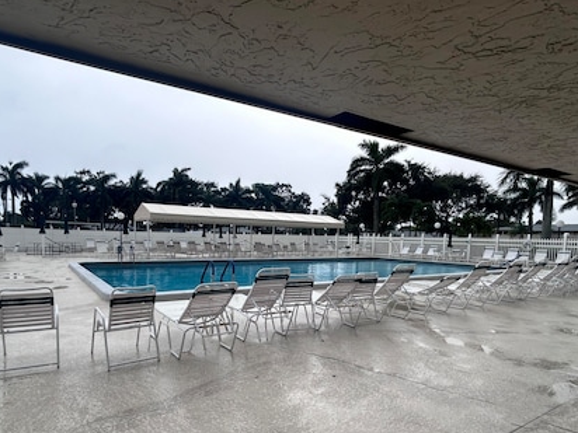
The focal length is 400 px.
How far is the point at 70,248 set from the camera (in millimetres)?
21313

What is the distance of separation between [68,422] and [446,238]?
2157cm

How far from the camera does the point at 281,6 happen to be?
2.35m

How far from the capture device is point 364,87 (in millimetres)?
3577

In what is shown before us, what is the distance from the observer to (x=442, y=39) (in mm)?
2720

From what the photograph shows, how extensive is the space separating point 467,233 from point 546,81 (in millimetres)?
23420

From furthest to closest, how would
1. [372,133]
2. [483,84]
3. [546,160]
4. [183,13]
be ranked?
[546,160]
[372,133]
[483,84]
[183,13]

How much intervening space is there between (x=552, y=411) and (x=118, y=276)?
1304cm

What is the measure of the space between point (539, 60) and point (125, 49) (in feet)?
9.51

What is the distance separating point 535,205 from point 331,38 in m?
35.5

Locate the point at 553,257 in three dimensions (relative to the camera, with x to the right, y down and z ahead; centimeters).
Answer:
(1175, 195, 1824)

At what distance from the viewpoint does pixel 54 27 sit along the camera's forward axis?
2539 millimetres

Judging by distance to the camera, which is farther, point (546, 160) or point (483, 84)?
point (546, 160)

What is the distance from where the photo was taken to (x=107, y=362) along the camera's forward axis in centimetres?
374

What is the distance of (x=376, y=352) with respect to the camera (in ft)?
15.1

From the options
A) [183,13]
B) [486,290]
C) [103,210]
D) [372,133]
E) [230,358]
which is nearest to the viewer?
[183,13]

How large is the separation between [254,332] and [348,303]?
1.58 meters

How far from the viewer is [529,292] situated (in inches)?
382

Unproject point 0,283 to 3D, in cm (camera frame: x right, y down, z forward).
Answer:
(-716, 169, 928)

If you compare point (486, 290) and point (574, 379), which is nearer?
point (574, 379)

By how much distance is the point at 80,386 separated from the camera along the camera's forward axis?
3280 mm

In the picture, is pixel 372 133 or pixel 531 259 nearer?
pixel 372 133

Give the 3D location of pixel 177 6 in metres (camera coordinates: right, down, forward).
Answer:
(-0.63, -1.16, 2.34)
